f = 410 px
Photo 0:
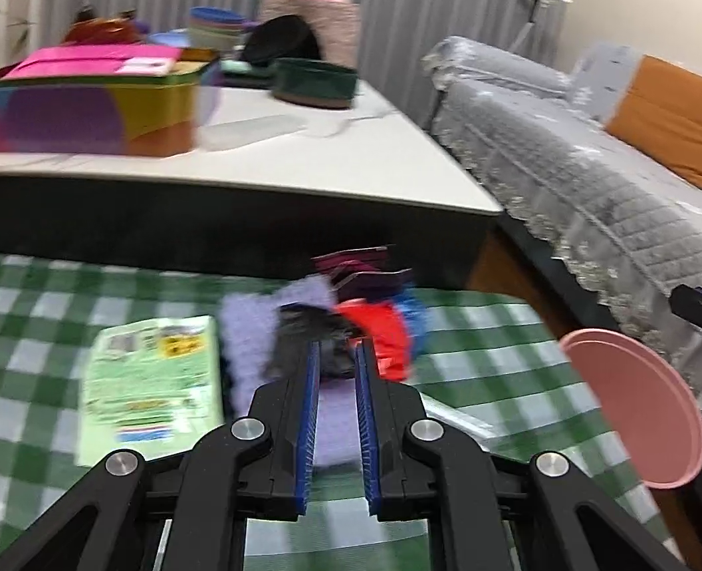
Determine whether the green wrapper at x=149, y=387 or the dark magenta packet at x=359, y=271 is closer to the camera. green wrapper
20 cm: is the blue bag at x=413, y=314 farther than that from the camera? yes
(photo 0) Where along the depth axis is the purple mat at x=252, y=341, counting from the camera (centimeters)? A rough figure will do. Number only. 26
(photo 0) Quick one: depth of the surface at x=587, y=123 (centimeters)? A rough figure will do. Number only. 134
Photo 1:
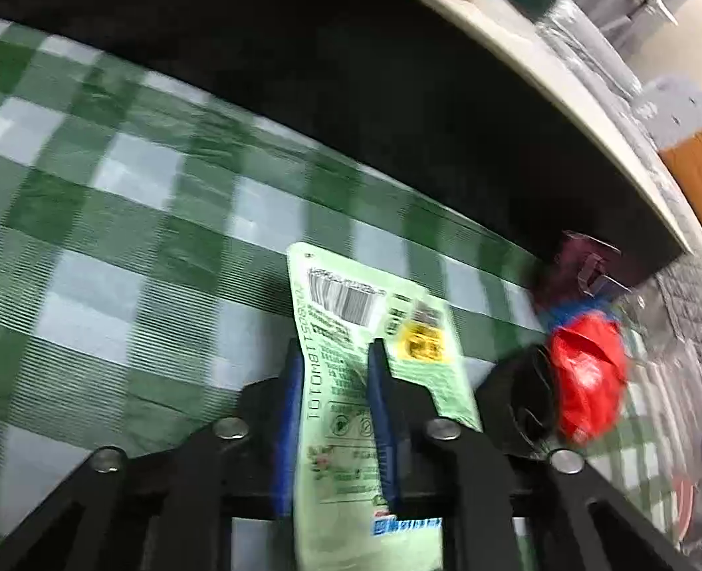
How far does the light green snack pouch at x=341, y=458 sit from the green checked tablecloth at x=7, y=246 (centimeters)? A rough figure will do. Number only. 12
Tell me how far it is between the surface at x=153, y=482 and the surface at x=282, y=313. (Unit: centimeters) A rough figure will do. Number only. 8
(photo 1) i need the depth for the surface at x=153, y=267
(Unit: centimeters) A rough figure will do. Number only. 12
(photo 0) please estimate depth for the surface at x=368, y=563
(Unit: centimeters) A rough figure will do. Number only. 20
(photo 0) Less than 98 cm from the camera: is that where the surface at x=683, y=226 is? yes
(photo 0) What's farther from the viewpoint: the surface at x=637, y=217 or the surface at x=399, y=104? surface at x=399, y=104
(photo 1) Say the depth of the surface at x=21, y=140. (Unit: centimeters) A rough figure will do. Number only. 10
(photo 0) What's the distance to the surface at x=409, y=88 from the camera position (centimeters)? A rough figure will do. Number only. 208
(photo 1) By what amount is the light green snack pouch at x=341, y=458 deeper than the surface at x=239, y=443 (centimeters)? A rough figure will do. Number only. 4
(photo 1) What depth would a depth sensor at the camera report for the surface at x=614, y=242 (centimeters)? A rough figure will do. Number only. 26
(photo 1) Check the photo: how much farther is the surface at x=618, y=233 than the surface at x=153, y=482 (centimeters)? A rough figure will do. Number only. 18
